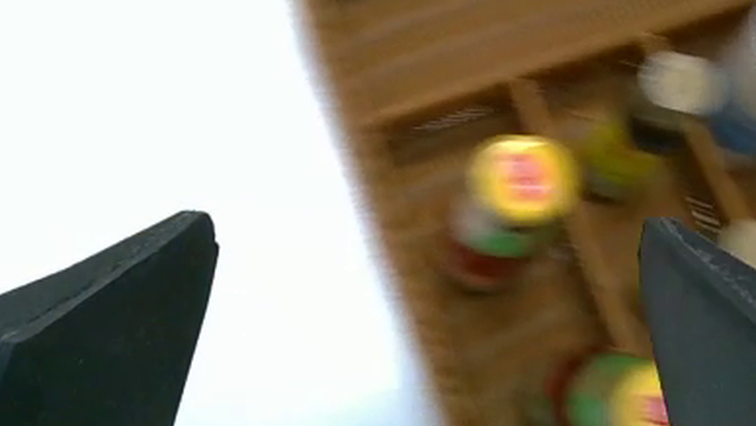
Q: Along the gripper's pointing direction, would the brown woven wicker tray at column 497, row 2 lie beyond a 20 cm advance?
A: yes
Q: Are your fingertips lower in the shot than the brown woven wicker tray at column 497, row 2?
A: yes
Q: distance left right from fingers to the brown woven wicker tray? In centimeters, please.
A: right 3.4 cm
